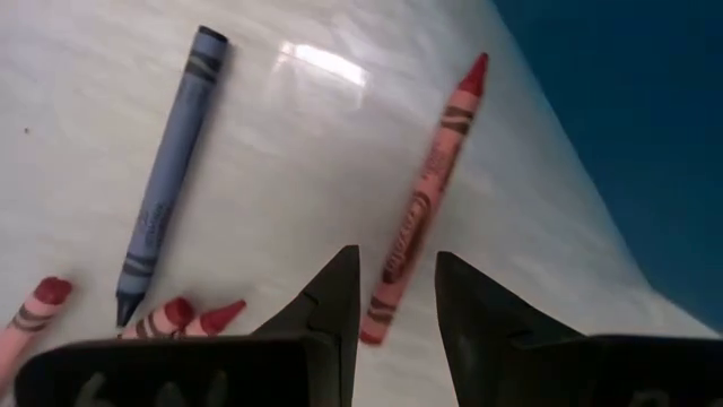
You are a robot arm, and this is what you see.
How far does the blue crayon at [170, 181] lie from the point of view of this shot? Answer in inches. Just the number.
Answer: 4.2
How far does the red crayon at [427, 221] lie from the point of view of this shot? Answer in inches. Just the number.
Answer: 4.2
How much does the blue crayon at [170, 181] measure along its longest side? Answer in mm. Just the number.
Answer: 94
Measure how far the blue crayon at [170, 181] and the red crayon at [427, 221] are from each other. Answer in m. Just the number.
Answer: 0.077
